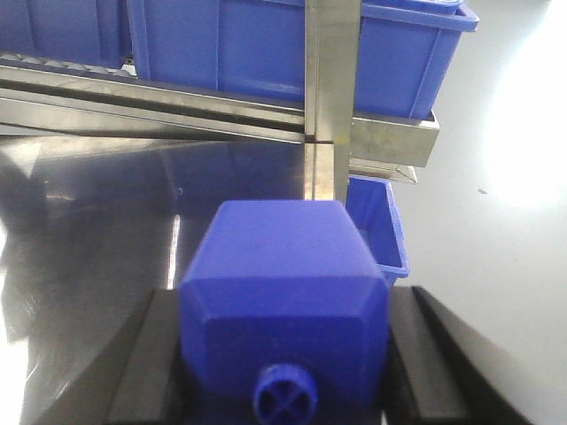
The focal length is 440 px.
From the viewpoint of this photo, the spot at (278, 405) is 0.08m away.
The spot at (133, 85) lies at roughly 0.64m from the camera.
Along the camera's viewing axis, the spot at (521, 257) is 1.61m out.
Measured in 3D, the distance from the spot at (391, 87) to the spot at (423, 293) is 0.59m.
